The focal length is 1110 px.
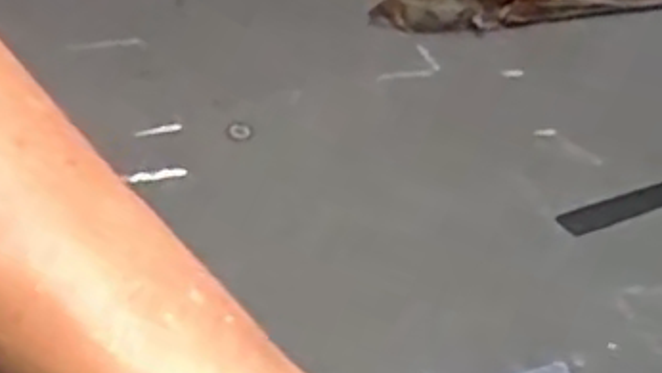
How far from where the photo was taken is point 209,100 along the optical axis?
48.0 centimetres

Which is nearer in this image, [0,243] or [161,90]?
[0,243]

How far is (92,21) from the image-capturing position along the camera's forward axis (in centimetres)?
52.4

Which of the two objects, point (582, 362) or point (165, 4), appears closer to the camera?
point (582, 362)

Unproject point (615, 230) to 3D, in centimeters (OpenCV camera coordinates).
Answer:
(11.2, 1.7, 43.4)

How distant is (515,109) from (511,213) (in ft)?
0.256

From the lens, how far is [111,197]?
0.950ft

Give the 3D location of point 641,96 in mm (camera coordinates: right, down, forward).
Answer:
(144, -42, 511)

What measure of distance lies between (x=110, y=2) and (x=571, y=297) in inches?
10.52

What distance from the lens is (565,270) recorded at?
0.419 meters

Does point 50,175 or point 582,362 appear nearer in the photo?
point 50,175

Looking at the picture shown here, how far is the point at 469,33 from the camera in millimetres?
547

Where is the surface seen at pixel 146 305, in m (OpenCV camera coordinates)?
(-0.045, 0.029, 0.269)

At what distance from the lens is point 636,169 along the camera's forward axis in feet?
1.521

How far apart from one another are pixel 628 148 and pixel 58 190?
0.907 ft

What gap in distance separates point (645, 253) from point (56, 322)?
0.818 feet

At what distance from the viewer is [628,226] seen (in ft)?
1.432

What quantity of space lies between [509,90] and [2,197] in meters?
0.293

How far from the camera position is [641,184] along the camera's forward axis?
46.0 cm

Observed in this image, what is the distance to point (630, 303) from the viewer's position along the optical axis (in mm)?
402

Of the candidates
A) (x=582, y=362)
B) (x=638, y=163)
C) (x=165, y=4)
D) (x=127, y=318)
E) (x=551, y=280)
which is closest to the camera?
(x=127, y=318)

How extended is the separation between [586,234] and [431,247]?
0.061 meters

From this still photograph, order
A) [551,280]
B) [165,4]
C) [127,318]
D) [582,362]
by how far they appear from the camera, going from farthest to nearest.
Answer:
[165,4], [551,280], [582,362], [127,318]
